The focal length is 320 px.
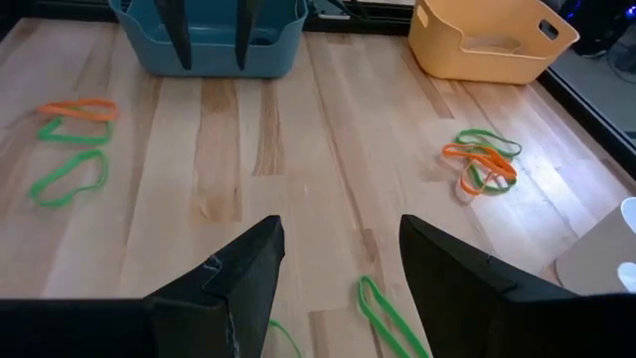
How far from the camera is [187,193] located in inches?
11.11

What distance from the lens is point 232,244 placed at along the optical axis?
8.2cm

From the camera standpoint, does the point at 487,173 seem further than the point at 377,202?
Yes

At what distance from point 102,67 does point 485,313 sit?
1.486ft

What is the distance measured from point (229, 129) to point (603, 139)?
0.458m

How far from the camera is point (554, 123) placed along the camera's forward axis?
16.72 inches

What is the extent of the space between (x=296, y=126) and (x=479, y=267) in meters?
0.300

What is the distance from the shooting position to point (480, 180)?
338mm

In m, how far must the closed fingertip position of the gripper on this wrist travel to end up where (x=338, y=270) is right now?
0.157

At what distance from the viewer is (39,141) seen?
296mm

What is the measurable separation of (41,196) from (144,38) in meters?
0.180

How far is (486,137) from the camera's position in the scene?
0.386m

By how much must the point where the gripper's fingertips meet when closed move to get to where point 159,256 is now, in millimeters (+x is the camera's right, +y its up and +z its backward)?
(-130, -41, -135)

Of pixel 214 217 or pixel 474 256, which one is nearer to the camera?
pixel 474 256

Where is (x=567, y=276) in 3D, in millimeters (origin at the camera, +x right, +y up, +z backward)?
(209, -83, -267)

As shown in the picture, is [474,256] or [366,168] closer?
[474,256]

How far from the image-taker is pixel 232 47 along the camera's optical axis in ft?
1.159

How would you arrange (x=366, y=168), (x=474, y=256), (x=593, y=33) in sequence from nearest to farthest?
(x=474, y=256), (x=366, y=168), (x=593, y=33)

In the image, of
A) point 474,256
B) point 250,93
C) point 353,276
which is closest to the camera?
point 474,256

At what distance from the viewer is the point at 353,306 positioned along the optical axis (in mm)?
239

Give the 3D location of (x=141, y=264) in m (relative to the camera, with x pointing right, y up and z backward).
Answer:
(-0.130, -0.064, -0.238)

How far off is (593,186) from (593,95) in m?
2.452

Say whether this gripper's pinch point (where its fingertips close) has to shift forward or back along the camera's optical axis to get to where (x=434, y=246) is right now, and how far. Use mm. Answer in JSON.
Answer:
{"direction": "back", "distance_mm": 27}

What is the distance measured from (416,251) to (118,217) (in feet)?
0.826

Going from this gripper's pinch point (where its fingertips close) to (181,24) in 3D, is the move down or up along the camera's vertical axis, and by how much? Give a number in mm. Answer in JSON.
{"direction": "up", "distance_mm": 124}

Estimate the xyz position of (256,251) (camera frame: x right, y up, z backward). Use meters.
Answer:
(-0.014, -0.018, -0.077)

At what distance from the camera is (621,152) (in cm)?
38.7
